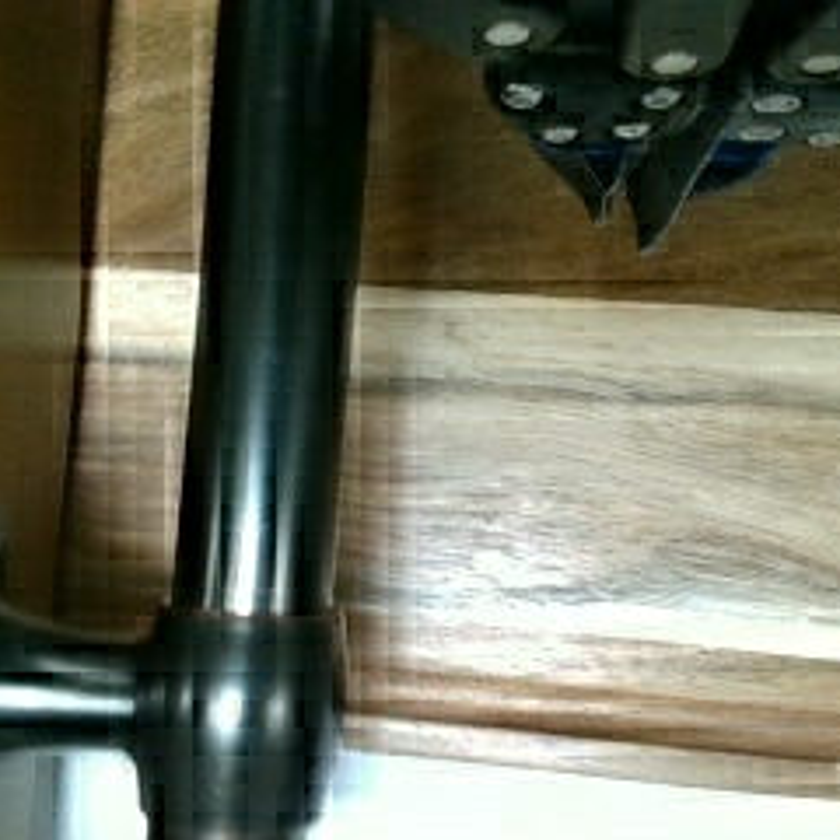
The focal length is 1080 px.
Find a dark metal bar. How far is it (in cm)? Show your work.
Location: (257, 547)
Edge pixels: (200, 299), (346, 311)
Apparent size = sqrt((346 - 200)**2 + (311 - 299)**2) = 146 px
Physical size ~ 2.0 cm
Distance = focal length * physical size / apparent size = 1080 * 2.0 / 146 = 14.8 cm
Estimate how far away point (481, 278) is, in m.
0.207
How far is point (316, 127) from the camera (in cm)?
14.7
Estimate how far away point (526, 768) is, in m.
0.215
